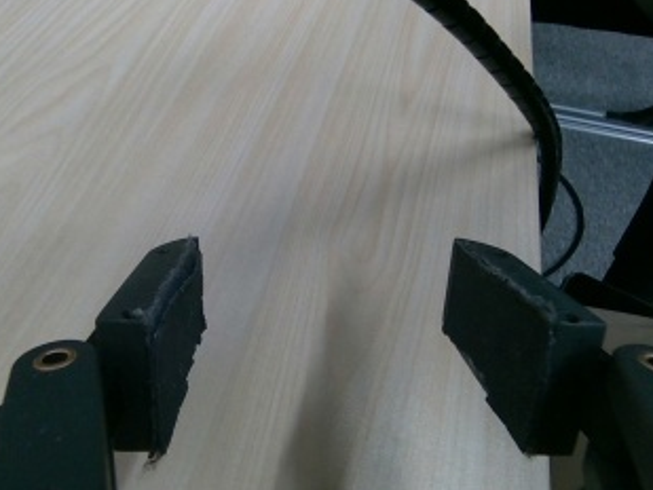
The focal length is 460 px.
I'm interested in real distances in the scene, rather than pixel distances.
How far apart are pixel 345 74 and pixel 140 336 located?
8.75 inches

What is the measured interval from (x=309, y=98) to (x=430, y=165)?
7.5 centimetres

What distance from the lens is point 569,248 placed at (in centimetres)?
102.5

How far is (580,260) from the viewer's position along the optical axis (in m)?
1.026

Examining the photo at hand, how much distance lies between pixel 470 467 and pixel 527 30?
264 millimetres

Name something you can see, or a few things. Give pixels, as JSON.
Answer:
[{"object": "black cable", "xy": [514, 89]}]

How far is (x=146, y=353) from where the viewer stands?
69 mm

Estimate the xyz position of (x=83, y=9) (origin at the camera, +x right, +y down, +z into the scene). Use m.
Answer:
(-0.158, -0.154, 0.283)

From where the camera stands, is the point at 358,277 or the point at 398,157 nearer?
the point at 358,277

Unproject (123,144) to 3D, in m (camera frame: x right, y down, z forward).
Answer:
(-0.099, -0.049, 0.216)

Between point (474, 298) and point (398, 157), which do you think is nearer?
point (474, 298)

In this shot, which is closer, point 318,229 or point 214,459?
point 214,459

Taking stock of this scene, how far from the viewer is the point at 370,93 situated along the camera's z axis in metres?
0.250

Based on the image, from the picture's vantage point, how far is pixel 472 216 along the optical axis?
205 mm

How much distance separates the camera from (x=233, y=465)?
14.0 cm

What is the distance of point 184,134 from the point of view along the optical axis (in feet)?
0.732

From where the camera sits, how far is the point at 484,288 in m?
0.092

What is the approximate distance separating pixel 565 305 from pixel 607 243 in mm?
1132
